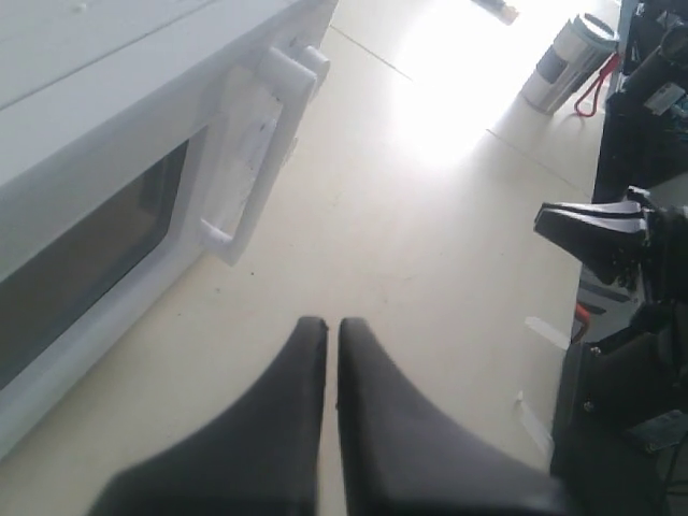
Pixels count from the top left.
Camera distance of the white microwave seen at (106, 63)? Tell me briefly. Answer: I'd estimate 9.1 inches.
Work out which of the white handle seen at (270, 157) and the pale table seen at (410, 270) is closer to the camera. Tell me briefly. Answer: The closer one is the white handle.
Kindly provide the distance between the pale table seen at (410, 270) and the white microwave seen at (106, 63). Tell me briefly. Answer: Around 15.6 inches.
